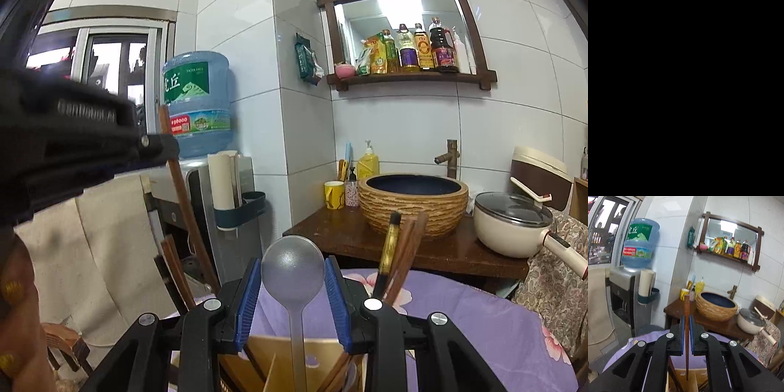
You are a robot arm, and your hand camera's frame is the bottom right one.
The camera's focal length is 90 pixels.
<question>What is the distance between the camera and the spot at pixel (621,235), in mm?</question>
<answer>563</answer>
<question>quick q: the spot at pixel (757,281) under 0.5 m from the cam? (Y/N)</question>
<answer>N</answer>
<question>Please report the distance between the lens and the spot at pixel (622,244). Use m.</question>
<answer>0.617</answer>
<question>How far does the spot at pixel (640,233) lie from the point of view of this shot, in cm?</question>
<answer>47.4</answer>
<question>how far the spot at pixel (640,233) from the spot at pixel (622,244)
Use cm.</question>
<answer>32.5</answer>
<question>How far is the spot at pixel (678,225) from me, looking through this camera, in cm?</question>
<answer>59.0</answer>
